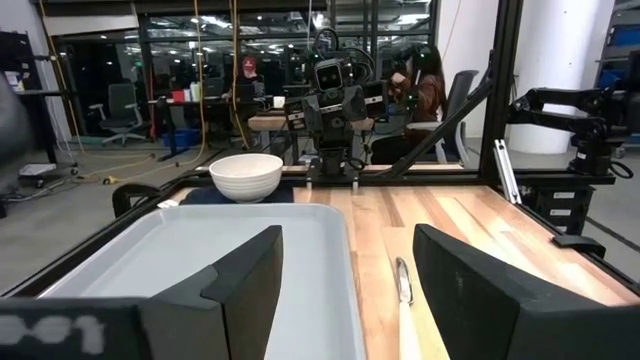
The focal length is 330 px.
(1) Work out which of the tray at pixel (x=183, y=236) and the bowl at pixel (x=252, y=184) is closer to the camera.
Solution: tray
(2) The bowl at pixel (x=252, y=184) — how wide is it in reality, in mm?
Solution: 128
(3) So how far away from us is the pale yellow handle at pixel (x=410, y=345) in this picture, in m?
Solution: 0.299
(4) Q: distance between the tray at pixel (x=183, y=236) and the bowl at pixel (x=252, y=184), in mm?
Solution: 154
